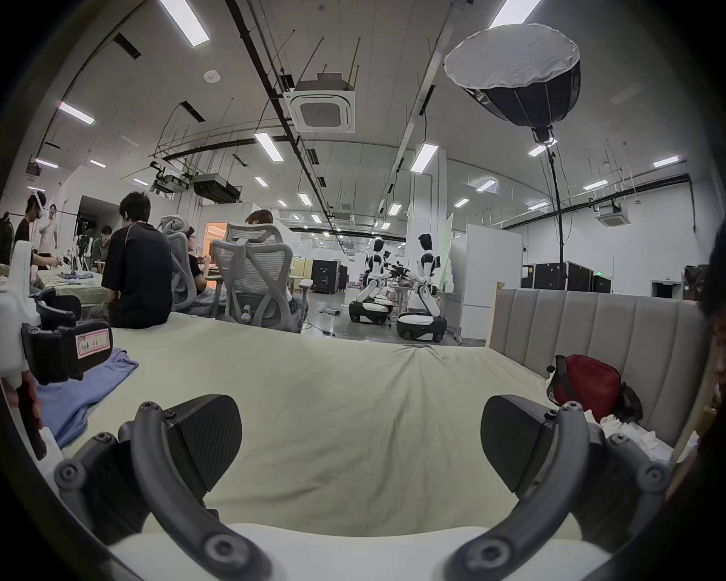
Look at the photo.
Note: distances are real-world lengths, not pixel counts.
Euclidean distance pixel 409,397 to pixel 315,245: 25.7 ft
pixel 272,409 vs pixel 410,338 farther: pixel 410,338
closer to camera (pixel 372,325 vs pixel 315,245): pixel 372,325
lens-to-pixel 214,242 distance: 3.3 ft
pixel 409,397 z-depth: 1.8 ft
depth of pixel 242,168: 20.0 ft
